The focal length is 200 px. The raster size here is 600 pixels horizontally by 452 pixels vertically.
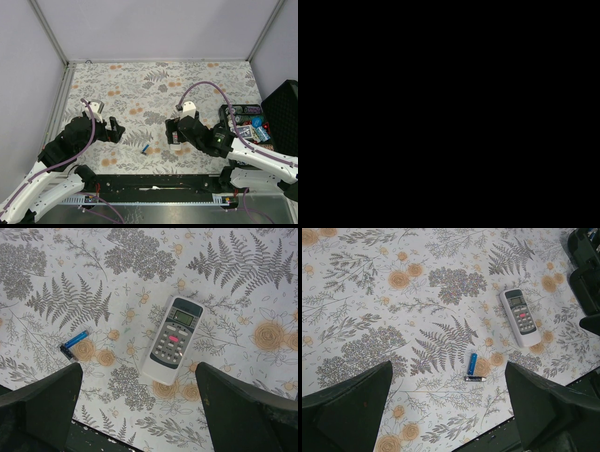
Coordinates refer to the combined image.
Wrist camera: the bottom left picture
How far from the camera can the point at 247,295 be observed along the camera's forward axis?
314mm

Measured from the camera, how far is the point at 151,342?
1.058ft

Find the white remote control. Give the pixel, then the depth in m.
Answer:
(173, 340), 0.301 m

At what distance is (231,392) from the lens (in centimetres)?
9.3

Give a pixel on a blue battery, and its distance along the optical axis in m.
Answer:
[75,339], 0.325 m

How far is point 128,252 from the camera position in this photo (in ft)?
1.099

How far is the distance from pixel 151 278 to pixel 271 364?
0.736ft

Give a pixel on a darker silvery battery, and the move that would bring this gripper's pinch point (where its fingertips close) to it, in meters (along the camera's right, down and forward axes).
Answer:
[66, 351], offset (-0.130, -0.001, 0.177)

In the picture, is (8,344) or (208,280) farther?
(8,344)

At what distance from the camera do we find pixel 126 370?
32.3 centimetres

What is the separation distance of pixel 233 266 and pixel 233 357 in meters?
0.139

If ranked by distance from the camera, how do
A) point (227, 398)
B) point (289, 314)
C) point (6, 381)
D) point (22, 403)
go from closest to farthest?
1. point (22, 403)
2. point (227, 398)
3. point (289, 314)
4. point (6, 381)

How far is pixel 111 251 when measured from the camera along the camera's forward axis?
1.110 feet

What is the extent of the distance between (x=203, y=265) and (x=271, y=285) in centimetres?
10.5

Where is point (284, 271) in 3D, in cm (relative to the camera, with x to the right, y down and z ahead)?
(20.4, -10.3, 31.1)

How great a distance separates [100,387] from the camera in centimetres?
32.5

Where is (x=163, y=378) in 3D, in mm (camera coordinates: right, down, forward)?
(21, 58, 301)

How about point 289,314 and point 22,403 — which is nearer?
point 22,403

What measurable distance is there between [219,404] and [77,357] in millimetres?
274

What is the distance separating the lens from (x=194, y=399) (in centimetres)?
31.1
